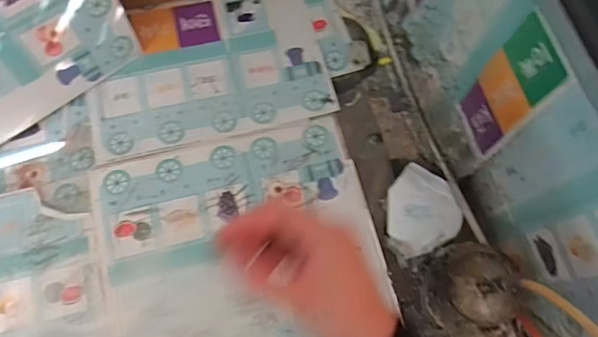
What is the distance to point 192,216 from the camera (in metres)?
0.732

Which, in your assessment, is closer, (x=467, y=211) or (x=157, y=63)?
(x=467, y=211)

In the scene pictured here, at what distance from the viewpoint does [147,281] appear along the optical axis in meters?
0.703

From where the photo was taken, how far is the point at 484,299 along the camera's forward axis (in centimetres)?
59.4

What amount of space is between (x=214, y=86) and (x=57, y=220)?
0.315 meters

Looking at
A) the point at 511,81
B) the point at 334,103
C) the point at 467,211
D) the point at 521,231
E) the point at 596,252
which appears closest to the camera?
the point at 596,252

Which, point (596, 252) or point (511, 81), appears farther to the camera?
point (511, 81)

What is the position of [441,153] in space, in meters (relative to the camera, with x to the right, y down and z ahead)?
(0.223, -0.024, 0.774)

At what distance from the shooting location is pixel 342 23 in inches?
33.93

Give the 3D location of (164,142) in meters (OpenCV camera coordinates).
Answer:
(-0.211, -0.040, 0.779)

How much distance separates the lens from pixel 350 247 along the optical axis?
1.147 feet

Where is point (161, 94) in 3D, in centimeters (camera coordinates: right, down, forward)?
(-22.6, -12.2, 81.4)

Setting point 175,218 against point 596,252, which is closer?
point 596,252

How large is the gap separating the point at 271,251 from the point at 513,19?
0.403m

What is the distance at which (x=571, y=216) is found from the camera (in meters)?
0.552

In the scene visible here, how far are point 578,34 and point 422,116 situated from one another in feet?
1.111

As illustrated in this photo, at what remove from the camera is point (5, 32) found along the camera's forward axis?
0.666 meters

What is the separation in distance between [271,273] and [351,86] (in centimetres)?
52.5

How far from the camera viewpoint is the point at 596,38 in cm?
45.0

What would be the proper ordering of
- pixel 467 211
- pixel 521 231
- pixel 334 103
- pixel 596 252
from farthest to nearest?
pixel 334 103 > pixel 467 211 > pixel 521 231 > pixel 596 252

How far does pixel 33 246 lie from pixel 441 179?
607 millimetres

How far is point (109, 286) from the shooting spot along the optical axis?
27.47 inches

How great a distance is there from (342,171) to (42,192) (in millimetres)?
455
